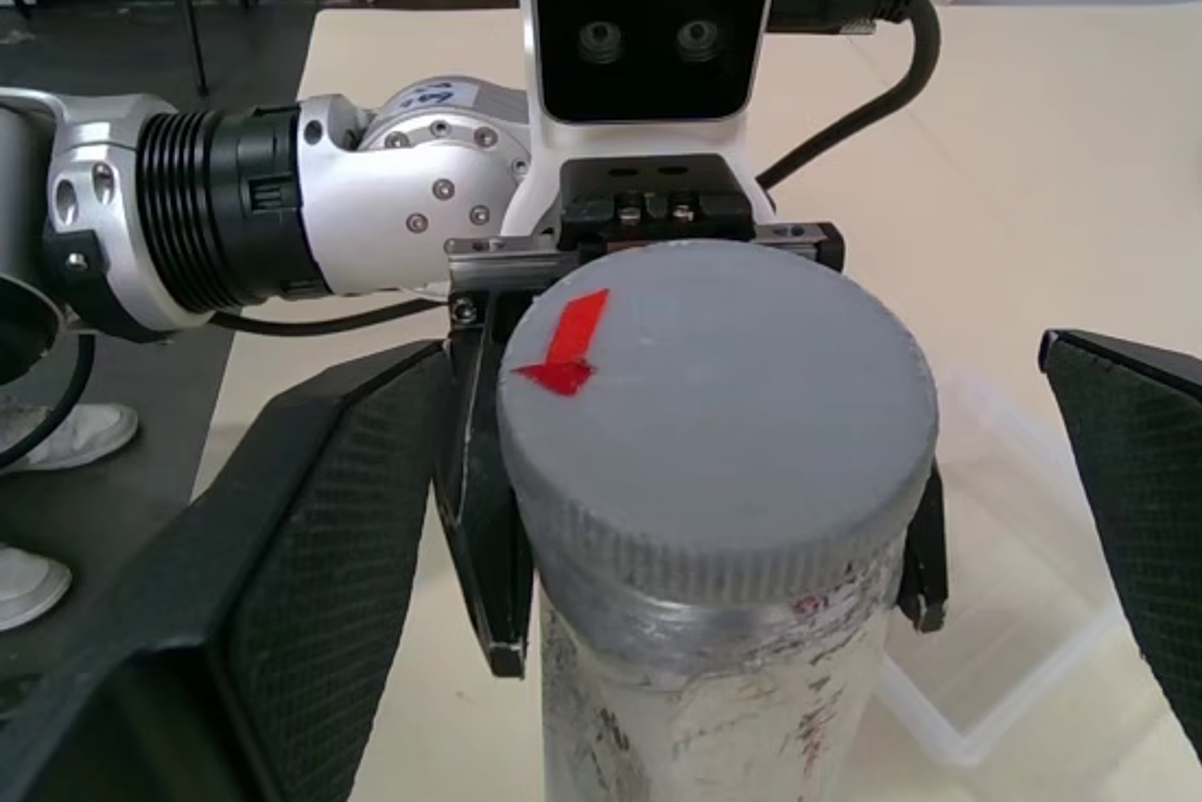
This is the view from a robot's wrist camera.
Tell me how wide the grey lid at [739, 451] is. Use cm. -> ~4.5 centimeters.
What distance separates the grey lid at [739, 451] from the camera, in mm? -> ~81 millimeters.
